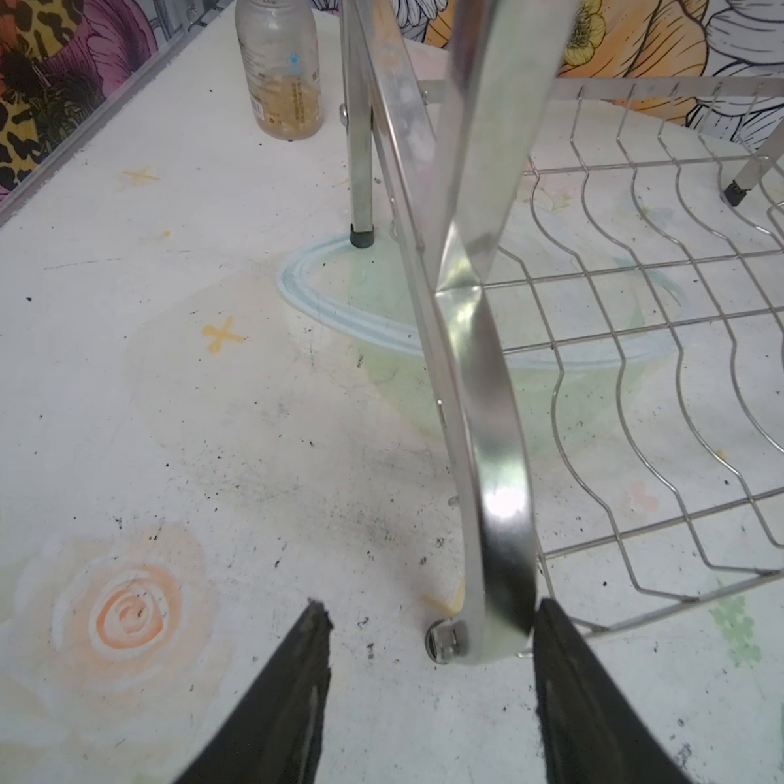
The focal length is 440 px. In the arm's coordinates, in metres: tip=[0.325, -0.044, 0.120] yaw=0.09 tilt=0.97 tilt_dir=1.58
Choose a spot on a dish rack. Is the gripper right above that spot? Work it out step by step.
Dish rack: pixel (643, 314)
Going straight down, the gripper lands at: (406, 630)
Gap right in the image ≈ 0.152 m
Gap up in the image ≈ 0.172 m
Image right, in the arm's axes = (cos(yaw), sin(yaw)) = (cos(0.09), sin(0.09)) = (0.996, 0.090)
Image up, in the arm's axes = (-sin(yaw), cos(yaw)) = (-0.090, 0.996)
Move = gap right · image right + gap up · image up = 0.152 · (0.996, 0.090) + 0.172 · (-0.090, 0.996) = (0.136, 0.185) m
New position = tip + move = (0.325, -0.044) + (0.136, 0.185) = (0.461, 0.141) m
Length of the move = √(0.136² + 0.185²) = 0.230 m
Lined up (within 0.02 m)? 0.230 ≥ 0.02, so no
